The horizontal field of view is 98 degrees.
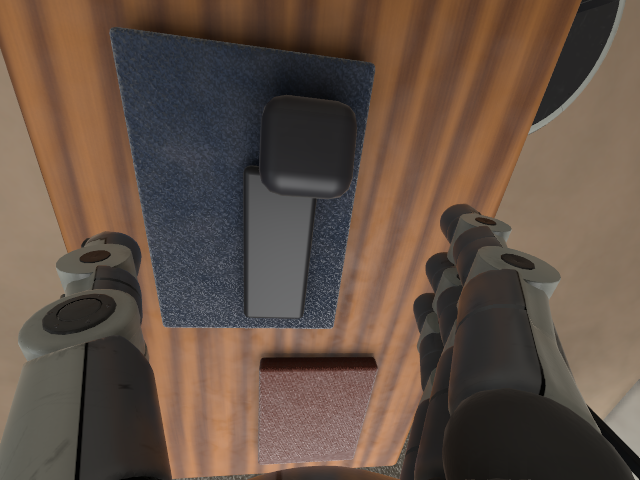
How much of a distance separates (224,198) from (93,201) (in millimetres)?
164

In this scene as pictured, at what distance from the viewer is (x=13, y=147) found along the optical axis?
985mm

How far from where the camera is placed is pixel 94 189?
0.324 metres

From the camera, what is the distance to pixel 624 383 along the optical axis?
2020mm

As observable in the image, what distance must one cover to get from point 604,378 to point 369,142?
9.129ft

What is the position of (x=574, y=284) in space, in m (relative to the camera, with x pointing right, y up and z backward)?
(1.416, -0.248, -1.541)

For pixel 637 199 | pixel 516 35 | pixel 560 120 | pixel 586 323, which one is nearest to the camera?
pixel 516 35

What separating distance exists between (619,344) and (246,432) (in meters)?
2.475

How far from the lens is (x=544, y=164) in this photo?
1210mm

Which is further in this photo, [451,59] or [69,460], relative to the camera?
[451,59]

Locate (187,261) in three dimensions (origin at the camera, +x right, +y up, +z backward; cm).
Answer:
(-16.2, -2.6, -33.8)

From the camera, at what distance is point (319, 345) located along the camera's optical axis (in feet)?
1.538

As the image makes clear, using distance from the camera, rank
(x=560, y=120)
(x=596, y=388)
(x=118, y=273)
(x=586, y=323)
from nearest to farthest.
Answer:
(x=118, y=273) < (x=560, y=120) < (x=586, y=323) < (x=596, y=388)

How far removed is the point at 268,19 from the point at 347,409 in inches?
23.06

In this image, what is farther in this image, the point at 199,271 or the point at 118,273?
the point at 199,271

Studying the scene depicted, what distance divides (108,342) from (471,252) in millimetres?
123

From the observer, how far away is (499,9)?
11.22 inches

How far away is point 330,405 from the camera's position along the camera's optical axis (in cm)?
49.8

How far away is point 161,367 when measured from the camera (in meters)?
0.456

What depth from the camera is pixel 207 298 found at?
1.197 feet

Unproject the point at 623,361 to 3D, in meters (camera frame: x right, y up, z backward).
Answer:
(2.083, -0.834, -1.901)

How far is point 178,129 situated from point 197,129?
0.72 inches
